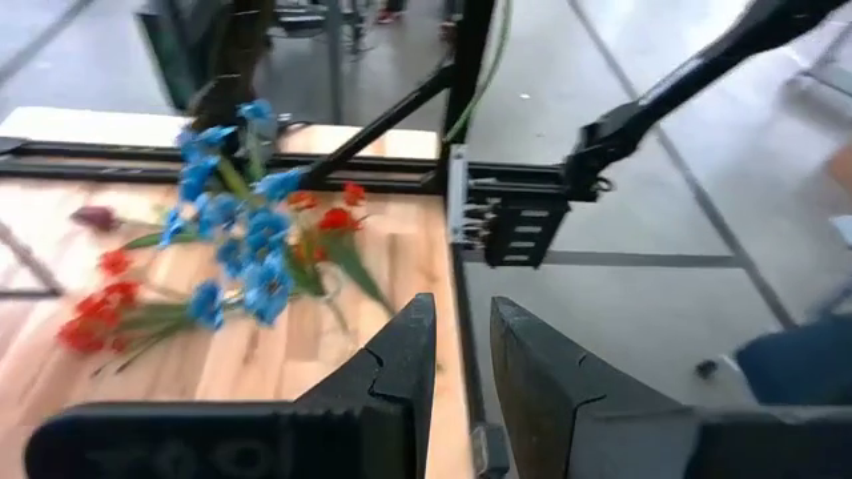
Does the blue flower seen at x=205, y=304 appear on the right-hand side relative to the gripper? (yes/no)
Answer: No.
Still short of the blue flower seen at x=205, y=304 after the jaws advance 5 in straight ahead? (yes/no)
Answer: Yes.
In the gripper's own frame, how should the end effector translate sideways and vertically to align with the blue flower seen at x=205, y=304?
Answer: 6.2 in left / 3.1 in down.
